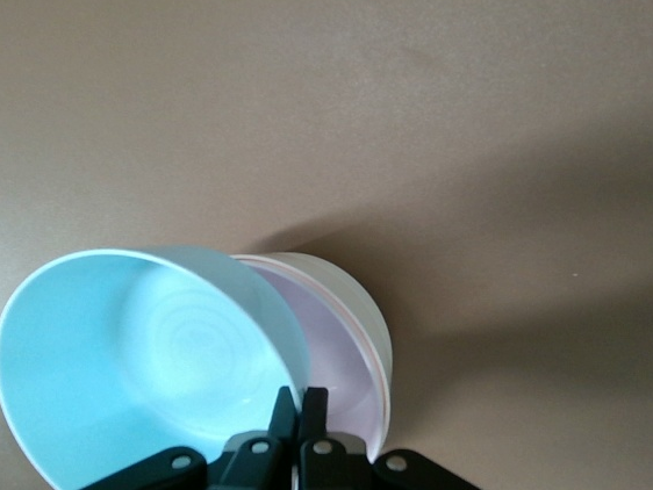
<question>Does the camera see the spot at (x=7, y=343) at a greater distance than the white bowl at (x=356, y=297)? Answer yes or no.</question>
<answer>no</answer>
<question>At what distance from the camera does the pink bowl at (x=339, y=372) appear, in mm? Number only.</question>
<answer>217</answer>
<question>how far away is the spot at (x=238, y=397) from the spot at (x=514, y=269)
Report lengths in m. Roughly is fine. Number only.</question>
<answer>0.13</answer>
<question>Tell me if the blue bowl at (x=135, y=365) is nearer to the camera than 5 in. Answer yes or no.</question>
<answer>no</answer>
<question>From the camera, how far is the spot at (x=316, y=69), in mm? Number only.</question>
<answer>203</answer>
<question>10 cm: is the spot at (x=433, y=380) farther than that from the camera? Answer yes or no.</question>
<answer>yes</answer>
